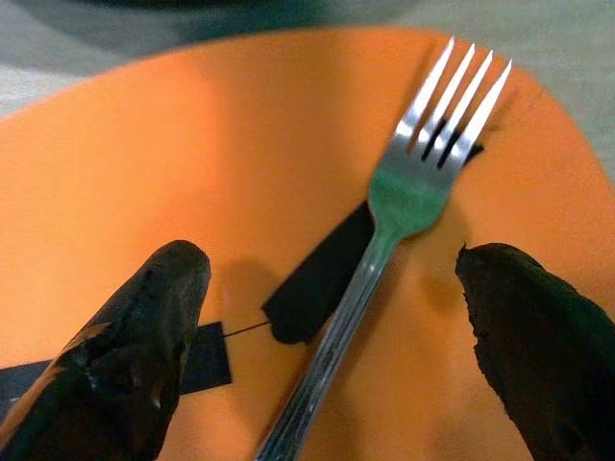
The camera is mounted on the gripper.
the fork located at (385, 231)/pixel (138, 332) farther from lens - the fork located at (385, 231)
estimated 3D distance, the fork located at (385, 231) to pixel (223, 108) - 0.069m
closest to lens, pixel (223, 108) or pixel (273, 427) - pixel (273, 427)
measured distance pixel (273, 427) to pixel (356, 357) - 0.031m
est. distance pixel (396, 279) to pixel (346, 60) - 0.079m
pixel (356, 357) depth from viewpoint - 0.118m
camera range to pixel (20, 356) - 0.113m
